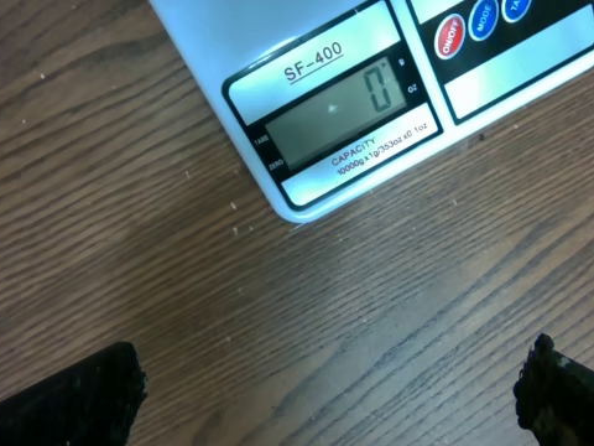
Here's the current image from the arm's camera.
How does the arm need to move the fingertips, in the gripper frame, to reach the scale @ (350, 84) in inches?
right by 0.2 inches / up by 2.1 inches / forward by 3.3 inches
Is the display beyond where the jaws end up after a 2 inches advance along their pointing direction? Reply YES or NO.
YES
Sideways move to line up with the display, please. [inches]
left by 0.1 inches
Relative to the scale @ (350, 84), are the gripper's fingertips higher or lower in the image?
lower
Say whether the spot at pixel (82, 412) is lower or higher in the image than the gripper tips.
lower
